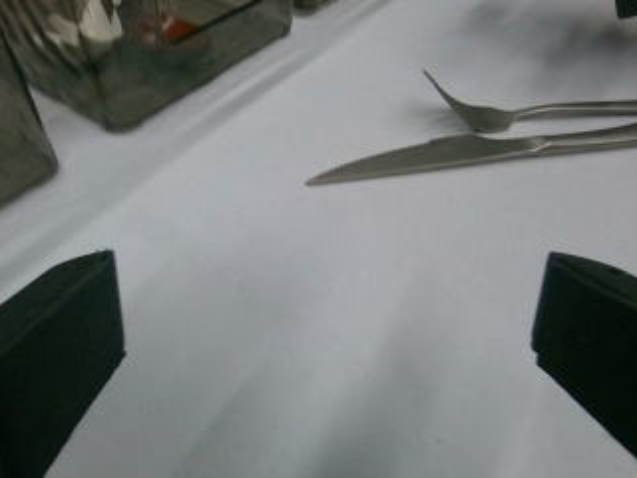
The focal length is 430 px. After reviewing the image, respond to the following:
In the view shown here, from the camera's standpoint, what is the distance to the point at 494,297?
0.171m

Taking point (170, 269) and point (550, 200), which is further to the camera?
point (550, 200)

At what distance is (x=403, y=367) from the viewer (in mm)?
147

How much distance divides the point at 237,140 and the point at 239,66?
0.069 metres

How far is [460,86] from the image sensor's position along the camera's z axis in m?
0.269

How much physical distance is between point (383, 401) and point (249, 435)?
4.3 centimetres

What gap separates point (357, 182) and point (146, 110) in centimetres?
10.8

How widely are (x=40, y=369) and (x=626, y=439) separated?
0.090 metres

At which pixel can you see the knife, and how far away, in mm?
(482, 150), 223 mm

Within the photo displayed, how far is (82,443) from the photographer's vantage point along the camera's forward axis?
0.118 meters

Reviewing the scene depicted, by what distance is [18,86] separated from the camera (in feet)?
0.485

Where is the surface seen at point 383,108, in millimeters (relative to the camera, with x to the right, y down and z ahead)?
(36, -73, 243)

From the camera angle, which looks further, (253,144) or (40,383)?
(253,144)

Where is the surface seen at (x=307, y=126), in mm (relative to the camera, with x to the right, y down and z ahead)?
(-6, -58, 224)

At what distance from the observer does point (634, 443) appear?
70 mm

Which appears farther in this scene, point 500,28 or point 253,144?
point 500,28

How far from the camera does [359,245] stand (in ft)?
0.584

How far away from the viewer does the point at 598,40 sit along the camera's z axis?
335 mm
